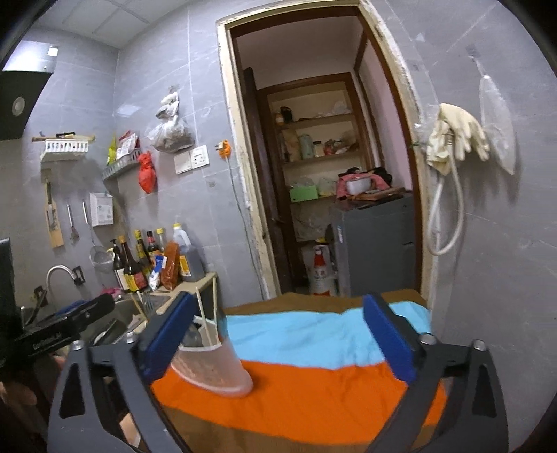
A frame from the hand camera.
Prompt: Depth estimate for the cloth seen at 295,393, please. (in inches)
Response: 10.8 in.

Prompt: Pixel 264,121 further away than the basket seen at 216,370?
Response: Yes.

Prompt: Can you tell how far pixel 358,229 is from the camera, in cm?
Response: 112.6 cm.

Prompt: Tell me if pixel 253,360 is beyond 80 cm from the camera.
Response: No.

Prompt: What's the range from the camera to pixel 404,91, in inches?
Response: 24.3 in.

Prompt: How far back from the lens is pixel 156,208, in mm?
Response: 924 mm.

